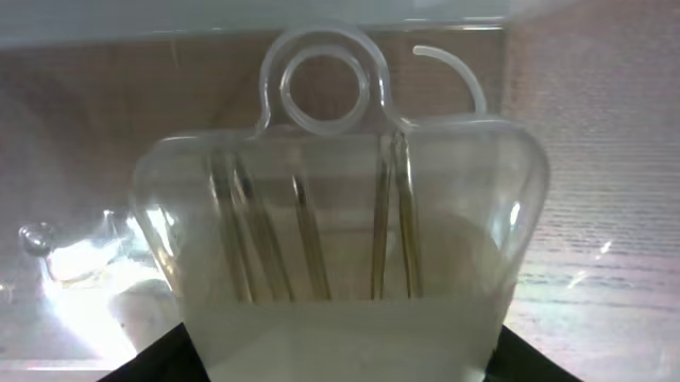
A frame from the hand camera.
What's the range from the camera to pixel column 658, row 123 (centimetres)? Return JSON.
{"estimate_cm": 13.2}
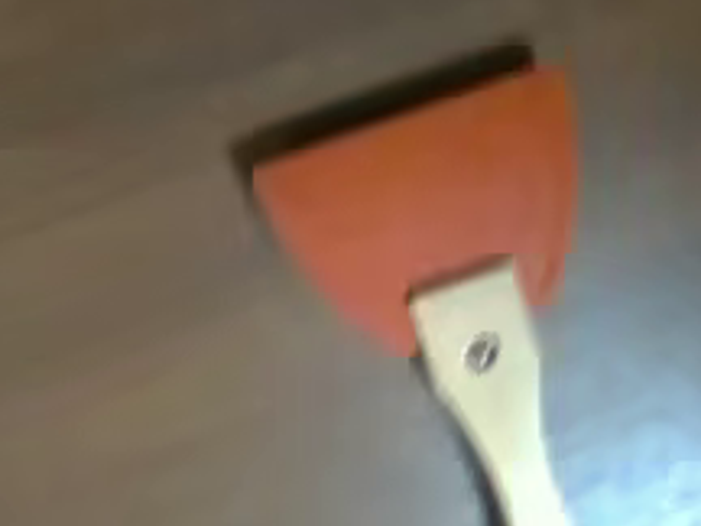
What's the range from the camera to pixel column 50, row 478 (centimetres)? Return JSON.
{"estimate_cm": 34.1}
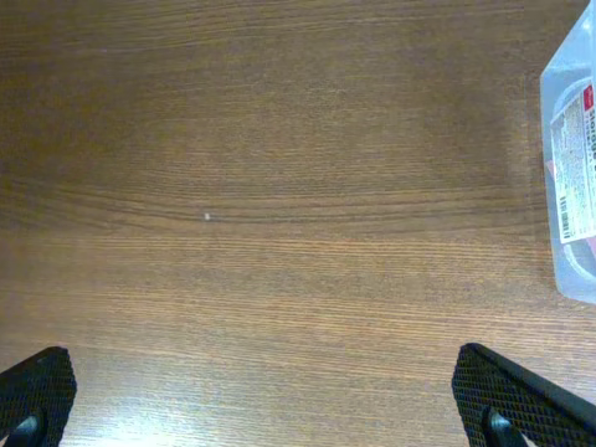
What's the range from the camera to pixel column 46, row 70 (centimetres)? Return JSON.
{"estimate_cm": 38.9}
